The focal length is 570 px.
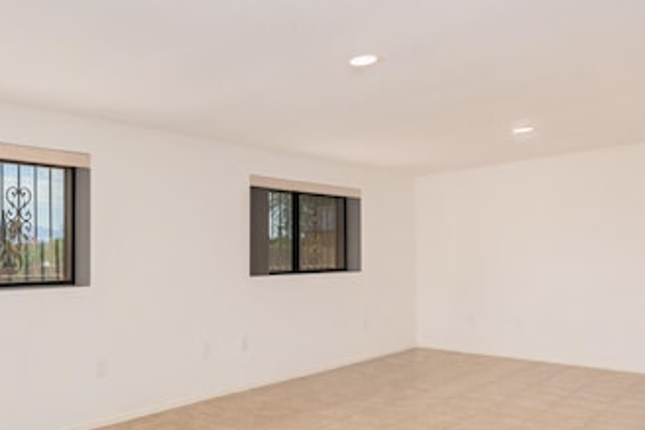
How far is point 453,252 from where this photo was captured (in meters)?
7.63

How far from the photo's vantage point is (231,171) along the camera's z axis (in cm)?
518

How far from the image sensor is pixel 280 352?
18.4 feet

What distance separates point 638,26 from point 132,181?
10.3ft

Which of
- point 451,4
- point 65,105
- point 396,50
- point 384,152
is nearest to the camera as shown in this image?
point 451,4

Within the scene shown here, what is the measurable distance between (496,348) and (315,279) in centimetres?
251

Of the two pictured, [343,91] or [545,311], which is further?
[545,311]

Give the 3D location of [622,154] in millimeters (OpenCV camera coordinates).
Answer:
(2899, -580, 6513)

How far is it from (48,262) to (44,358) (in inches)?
27.2

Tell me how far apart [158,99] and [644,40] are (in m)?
2.57

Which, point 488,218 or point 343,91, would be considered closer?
point 343,91

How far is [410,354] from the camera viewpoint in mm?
7229

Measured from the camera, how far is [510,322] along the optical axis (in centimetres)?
714

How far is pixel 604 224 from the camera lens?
6.59 meters

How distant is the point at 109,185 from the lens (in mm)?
4051

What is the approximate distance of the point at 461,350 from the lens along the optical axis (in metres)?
7.48

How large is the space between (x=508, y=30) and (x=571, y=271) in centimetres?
456

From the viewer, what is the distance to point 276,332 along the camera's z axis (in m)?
5.57

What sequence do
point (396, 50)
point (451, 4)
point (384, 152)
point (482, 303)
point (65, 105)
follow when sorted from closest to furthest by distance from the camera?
point (451, 4)
point (396, 50)
point (65, 105)
point (384, 152)
point (482, 303)

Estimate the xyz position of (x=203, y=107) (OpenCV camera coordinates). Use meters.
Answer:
(-0.82, -0.73, 3.84)

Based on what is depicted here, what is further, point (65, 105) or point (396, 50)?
point (65, 105)

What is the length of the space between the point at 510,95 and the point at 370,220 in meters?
3.25

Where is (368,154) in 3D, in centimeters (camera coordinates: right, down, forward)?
(41, -60, 605)
